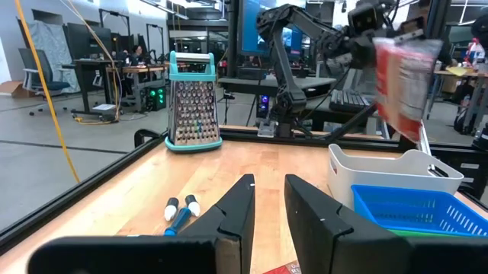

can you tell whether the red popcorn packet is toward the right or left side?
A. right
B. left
A.
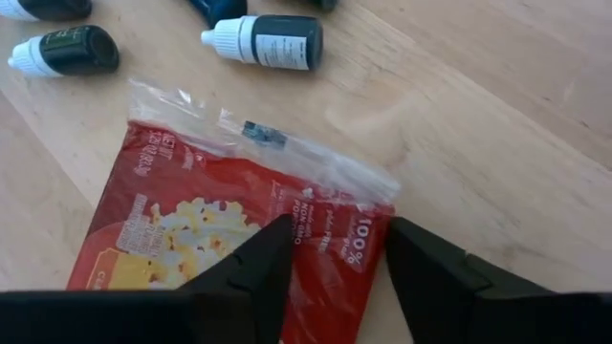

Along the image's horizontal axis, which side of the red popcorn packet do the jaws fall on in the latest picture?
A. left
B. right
B.
